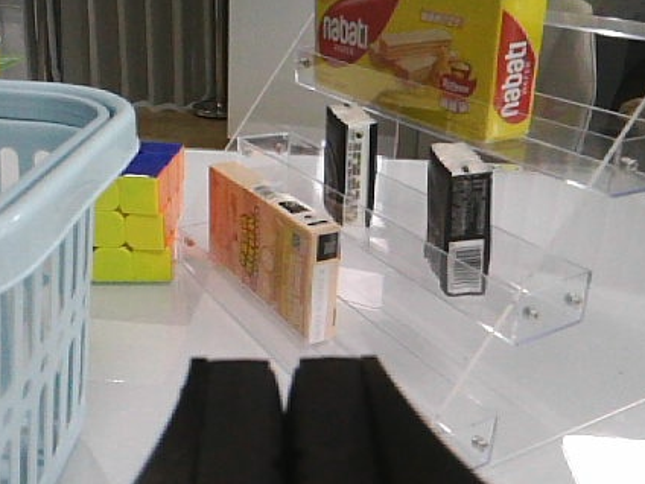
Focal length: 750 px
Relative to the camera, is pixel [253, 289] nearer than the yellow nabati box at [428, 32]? No.
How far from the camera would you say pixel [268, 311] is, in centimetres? About 53.7 centimetres.
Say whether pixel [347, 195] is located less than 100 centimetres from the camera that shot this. Yes.
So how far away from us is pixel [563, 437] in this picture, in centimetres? About 44.2 centimetres.
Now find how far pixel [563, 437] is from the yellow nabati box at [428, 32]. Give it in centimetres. About 25.5 centimetres.
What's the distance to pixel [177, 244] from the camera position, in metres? About 0.614 metres.
